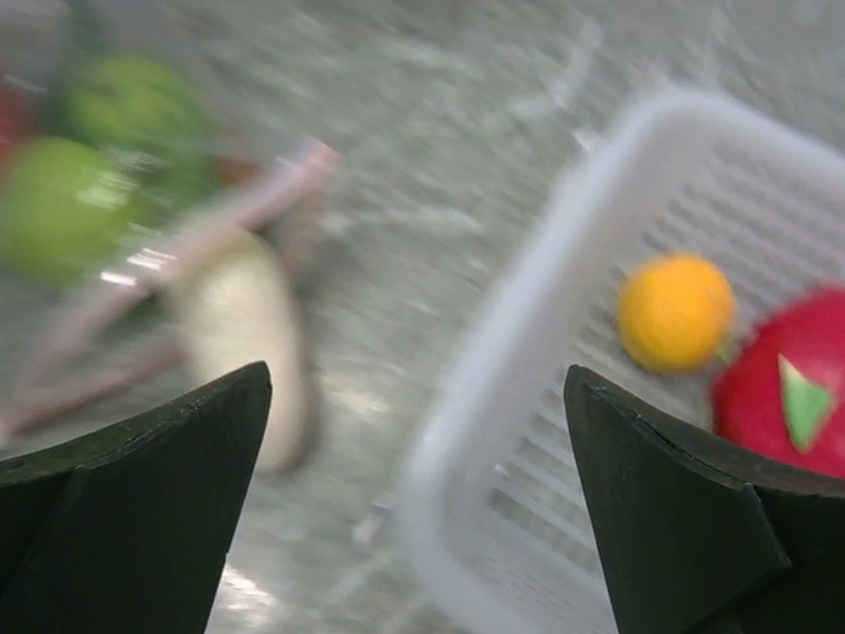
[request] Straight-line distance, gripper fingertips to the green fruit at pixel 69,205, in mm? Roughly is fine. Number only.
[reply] 207
